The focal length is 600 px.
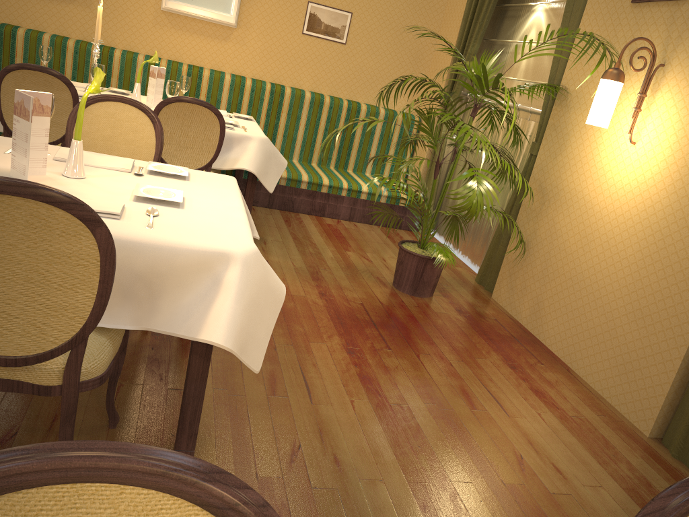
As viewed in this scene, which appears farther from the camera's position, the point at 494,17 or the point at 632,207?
the point at 494,17

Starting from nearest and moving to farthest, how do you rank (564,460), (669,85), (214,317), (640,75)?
(214,317) → (564,460) → (669,85) → (640,75)

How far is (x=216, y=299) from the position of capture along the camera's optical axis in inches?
66.0

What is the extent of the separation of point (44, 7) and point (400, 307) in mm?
4034

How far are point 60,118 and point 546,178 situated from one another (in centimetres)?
302

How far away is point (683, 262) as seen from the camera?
2.78 metres

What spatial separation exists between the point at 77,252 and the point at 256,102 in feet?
14.7

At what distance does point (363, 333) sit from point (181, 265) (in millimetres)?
1690

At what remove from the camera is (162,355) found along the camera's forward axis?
8.38 feet

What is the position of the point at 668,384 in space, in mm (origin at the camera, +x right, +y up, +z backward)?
(1506, -587, -2774)

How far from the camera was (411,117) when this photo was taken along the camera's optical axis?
5997 millimetres

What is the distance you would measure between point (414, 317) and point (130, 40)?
370 cm

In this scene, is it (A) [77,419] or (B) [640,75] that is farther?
(B) [640,75]

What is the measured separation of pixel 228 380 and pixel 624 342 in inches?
79.1

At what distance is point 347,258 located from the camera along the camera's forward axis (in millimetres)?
4449

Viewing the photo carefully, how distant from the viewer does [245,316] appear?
1.68m

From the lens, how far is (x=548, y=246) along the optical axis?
3.78 metres

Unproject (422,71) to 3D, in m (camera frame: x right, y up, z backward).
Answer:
(0.79, 1.89, -6.02)

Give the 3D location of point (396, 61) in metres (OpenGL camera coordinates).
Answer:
(0.52, 1.96, -5.93)

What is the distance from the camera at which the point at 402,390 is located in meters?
2.73

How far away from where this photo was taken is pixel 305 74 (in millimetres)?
5775

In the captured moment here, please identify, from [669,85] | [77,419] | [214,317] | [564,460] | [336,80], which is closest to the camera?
[214,317]

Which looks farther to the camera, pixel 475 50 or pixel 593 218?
pixel 475 50
